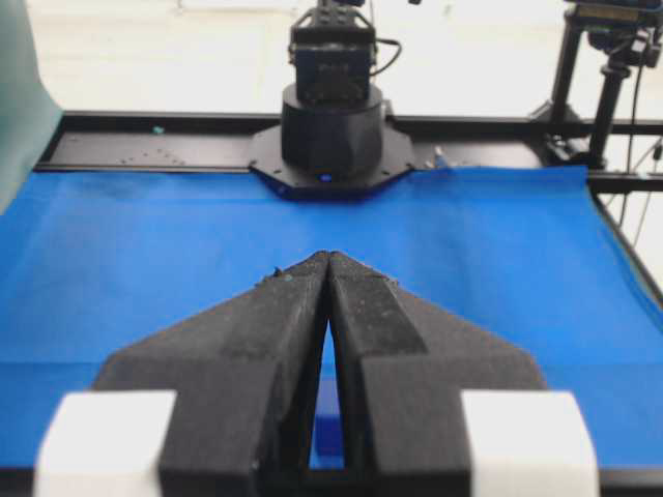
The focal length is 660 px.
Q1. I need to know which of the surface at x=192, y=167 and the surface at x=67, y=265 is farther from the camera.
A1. the surface at x=192, y=167

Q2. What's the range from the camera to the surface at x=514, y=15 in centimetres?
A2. 360cm

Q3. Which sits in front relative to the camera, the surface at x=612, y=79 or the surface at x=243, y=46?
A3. the surface at x=612, y=79

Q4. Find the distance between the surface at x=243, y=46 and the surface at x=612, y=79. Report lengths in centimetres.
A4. 271cm

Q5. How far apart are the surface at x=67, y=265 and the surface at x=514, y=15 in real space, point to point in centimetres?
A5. 346cm

